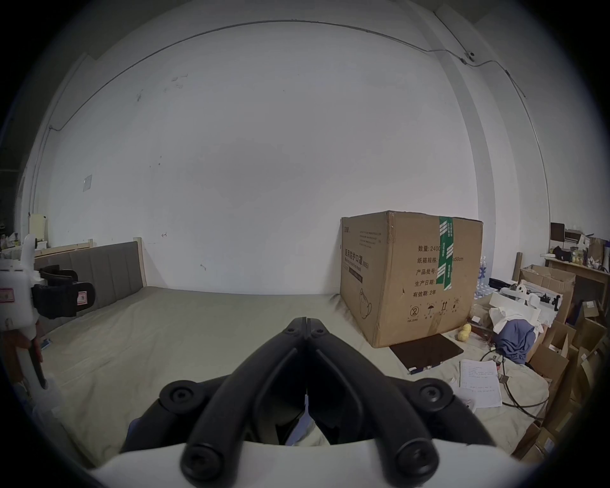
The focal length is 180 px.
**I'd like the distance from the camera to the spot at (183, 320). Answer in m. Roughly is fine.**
Looks like 0.68 m.

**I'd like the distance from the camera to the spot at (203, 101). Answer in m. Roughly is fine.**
Looks like 0.96 m.

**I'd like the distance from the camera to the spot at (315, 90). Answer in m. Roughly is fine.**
Looks like 1.02 m.

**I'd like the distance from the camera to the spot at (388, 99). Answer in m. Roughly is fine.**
Looks like 1.04 m.

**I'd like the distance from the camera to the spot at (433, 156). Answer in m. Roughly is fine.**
Looks like 1.10 m.

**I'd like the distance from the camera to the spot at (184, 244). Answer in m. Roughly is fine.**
Looks like 1.08 m.

